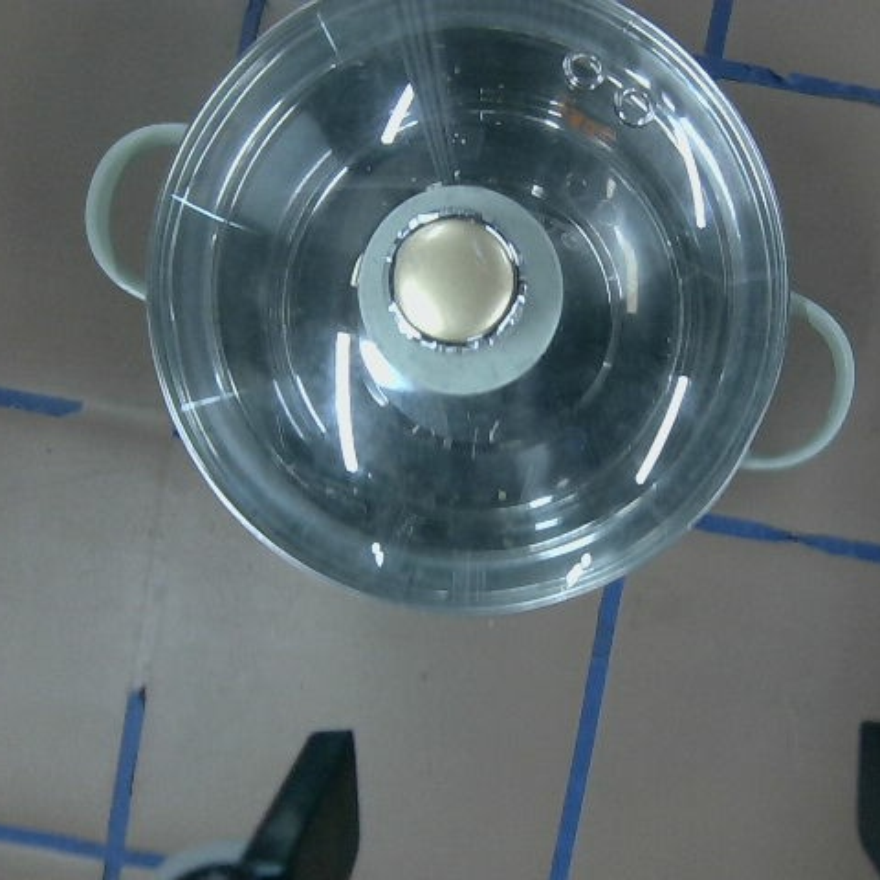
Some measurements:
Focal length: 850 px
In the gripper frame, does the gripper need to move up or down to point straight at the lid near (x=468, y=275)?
Up
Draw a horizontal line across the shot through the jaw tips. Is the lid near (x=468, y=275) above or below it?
Above
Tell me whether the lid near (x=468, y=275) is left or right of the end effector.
Left
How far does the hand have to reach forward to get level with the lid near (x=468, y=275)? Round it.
Roughly 11 cm
